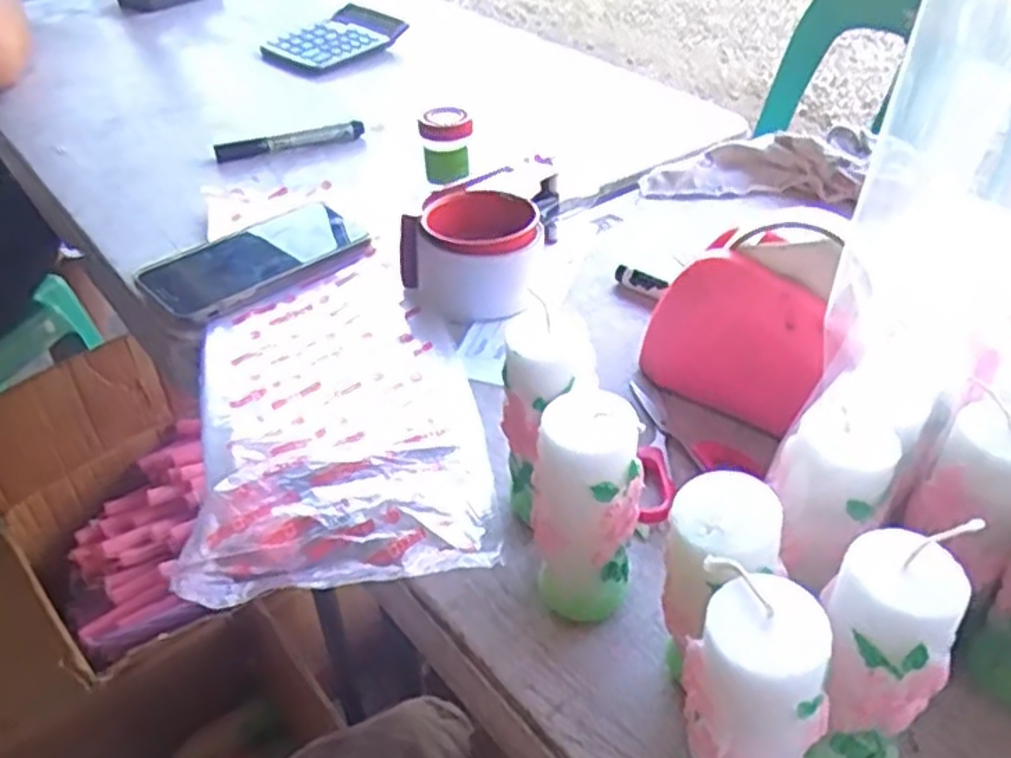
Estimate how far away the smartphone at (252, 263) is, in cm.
59.8
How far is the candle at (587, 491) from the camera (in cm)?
35.3
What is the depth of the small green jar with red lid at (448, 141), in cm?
67.5
